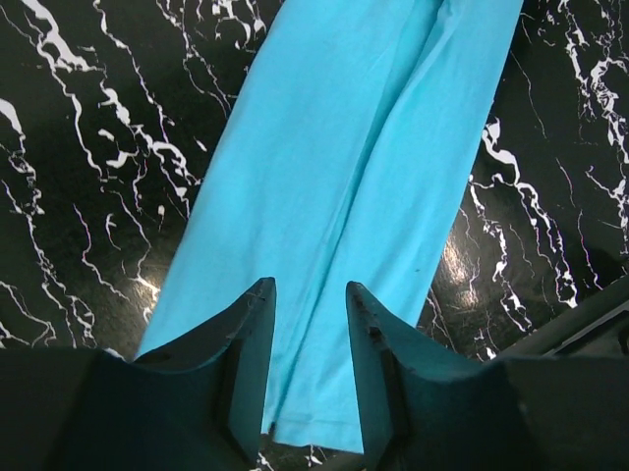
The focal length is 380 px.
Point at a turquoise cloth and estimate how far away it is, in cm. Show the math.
Position in the image: (335, 182)
Edge pixels: (216, 149), (445, 238)
Size in pixels = √((445 - 216)² + (238 - 149)²) = 246 px
Physical size ≈ 21.3 cm
Depth = focal length · physical size / size in pixels = 380 · 21.3 / 246 = 32.9 cm
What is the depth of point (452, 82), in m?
0.34
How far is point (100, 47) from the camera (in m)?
0.28
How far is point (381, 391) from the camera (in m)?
0.08
